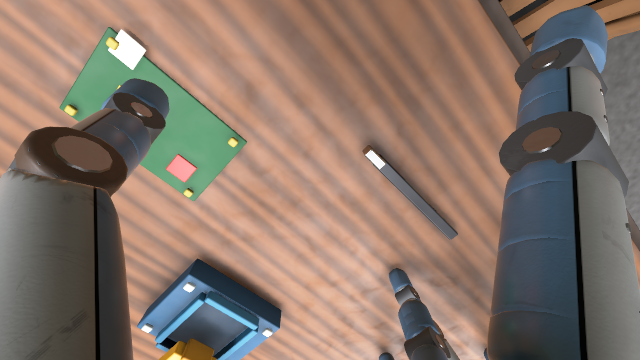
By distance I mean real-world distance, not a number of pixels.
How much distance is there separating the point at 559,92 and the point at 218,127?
245 mm

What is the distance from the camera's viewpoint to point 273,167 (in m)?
0.284

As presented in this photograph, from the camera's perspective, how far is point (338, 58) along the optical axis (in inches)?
9.59

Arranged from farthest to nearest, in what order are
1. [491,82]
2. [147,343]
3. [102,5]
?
1. [147,343]
2. [491,82]
3. [102,5]

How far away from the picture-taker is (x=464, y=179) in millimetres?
299

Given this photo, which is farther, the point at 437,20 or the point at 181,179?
the point at 181,179

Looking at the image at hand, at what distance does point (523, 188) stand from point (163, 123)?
0.124 m

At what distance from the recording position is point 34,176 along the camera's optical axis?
6.2cm

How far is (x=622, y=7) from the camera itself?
0.487m

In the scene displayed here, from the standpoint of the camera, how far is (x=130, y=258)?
1.060ft

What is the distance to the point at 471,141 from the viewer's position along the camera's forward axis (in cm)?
28.1

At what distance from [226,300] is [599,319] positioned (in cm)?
33.0

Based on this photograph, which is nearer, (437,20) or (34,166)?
(34,166)

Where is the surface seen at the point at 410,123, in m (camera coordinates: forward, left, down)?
(0.271, -0.088, -0.055)

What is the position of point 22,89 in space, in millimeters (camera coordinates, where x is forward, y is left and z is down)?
(243, 259, -79)

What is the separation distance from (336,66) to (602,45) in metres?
0.181

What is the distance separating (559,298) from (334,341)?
1.339ft

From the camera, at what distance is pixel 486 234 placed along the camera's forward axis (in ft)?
1.084

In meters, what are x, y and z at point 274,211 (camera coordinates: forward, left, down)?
(0.305, 0.050, 0.034)

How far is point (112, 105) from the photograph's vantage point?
10.0cm

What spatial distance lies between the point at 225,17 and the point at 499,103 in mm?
258

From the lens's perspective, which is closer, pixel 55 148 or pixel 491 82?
pixel 55 148

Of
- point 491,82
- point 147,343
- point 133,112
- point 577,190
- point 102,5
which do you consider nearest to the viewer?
point 577,190
